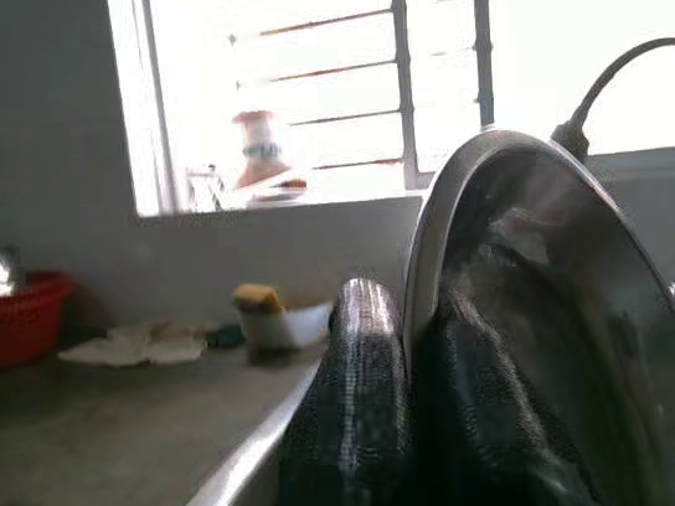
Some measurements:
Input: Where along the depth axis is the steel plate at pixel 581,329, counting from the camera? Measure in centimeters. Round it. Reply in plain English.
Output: From the viewpoint of this photo, the steel plate at pixel 581,329 is 19 centimeters away.
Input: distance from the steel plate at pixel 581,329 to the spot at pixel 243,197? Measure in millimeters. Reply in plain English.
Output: The real-world distance between the steel plate at pixel 581,329 and the spot at pixel 243,197 is approximately 866 millimeters.
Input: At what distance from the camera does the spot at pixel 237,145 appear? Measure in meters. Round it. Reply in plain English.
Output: The z-distance from the camera to the spot at pixel 237,145 is 1.00 meters.
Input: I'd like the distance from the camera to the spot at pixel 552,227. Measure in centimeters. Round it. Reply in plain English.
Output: The z-distance from the camera to the spot at pixel 552,227 is 18 centimeters.
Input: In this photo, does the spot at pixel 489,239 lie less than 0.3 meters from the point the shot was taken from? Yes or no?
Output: yes
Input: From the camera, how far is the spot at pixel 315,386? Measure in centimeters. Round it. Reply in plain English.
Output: The spot at pixel 315,386 has a depth from the camera of 7 centimeters.
